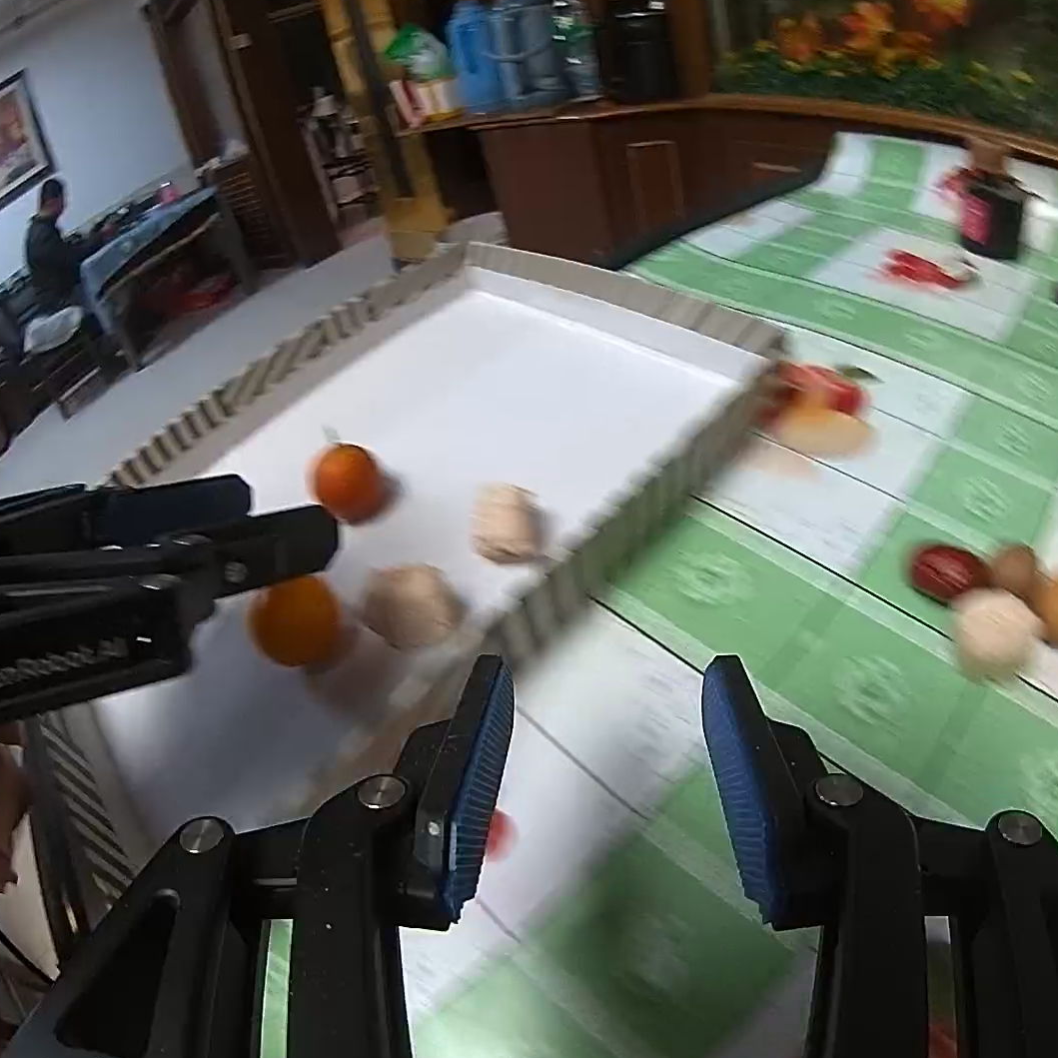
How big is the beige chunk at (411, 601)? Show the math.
Real size ≈ 2.8 cm
Opposite edges: (406, 565), (418, 647)
Size in pixels = √((418 − 406)² + (647 − 565)²) = 83 px
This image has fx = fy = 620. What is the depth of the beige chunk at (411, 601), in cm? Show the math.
Depth = focal length × real size ÷ size in pixels = 620 × 2.8 ÷ 83 = 20.9 cm
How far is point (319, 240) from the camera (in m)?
3.228
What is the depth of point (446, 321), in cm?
35.8
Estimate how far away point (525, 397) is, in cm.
29.6
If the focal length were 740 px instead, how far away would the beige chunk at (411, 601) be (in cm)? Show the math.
Depth = focal length × real size ÷ size in pixels = 740 × 2.8 ÷ 83 = 25.0 cm
